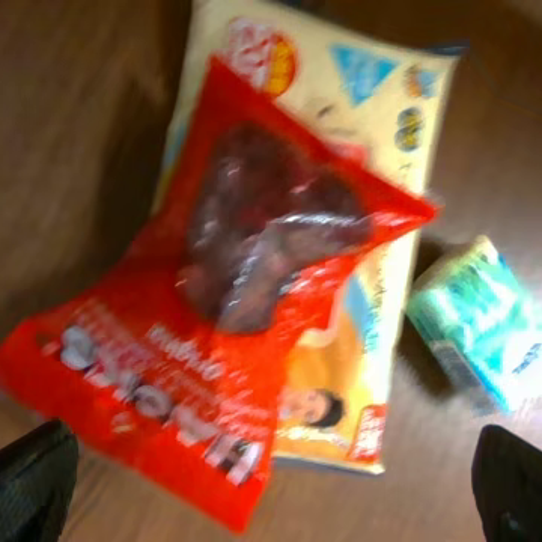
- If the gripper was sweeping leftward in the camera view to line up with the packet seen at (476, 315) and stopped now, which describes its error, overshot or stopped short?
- overshot
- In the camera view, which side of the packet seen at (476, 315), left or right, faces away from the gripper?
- right
